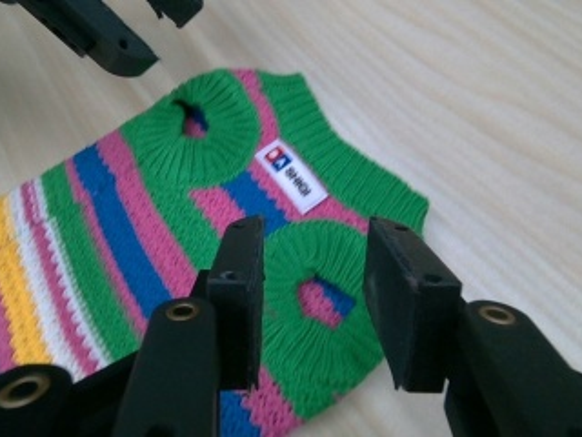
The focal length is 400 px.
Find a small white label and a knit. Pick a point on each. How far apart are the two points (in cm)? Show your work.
Small white label: pixel (282, 164), depth ~ 18.0 cm
Knit: pixel (37, 284), depth ~ 17.5 cm
Difference in the image plane ~ 12.2 cm
Depth difference = 18.0 - 17.5 = 0.5 cm
Straight-line distance = sqrt(difference in the image plane**2 + depth difference**2) = sqrt(12.2**2 + 0.5**2) = 12.2 cm
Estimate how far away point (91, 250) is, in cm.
17.8
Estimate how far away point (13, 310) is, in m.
0.172
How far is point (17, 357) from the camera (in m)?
0.163
